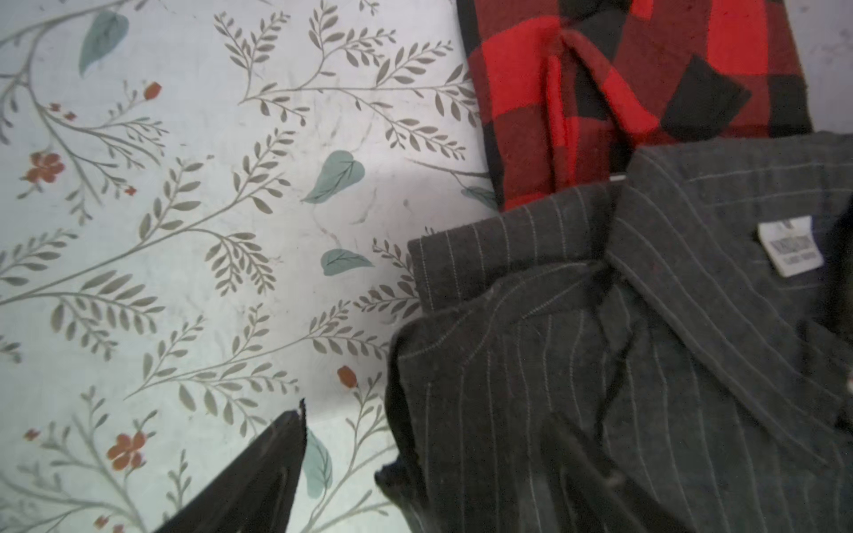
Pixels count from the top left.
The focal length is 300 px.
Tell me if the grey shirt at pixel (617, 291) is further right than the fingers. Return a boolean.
True

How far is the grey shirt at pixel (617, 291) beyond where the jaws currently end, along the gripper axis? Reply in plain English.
The axial distance from the jaws to the grey shirt at pixel (617, 291) is 37 mm.

